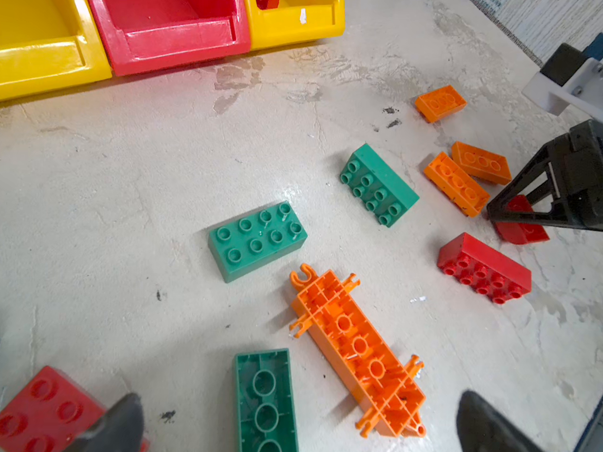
The upturned green brick near (265,422) left of the jaws?
a: No
b: Yes
b
Tell me whether the long orange plate near (354,352) needs to go down or up in the image to reach the upturned green brick near (265,422).
a: down
b: up
a
State whether the long orange plate near (354,352) appears to the left or right of the gripper in the photo.
a: left
b: right
b
